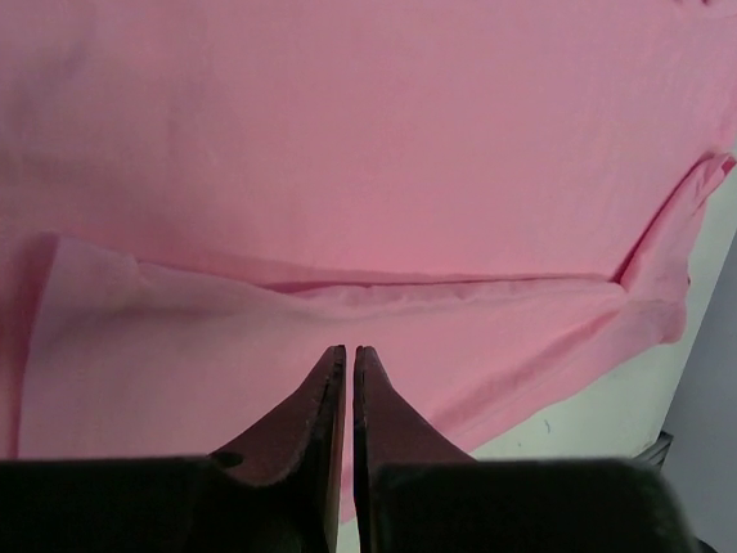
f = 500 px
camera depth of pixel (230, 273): 7.2 inches
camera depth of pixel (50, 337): 5.9 inches
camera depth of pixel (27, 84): 5.0 inches
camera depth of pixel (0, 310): 5.5 inches
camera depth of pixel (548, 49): 10.5 inches
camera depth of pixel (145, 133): 5.9 inches
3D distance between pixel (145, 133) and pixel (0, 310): 2.5 inches
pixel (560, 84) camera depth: 11.2 inches
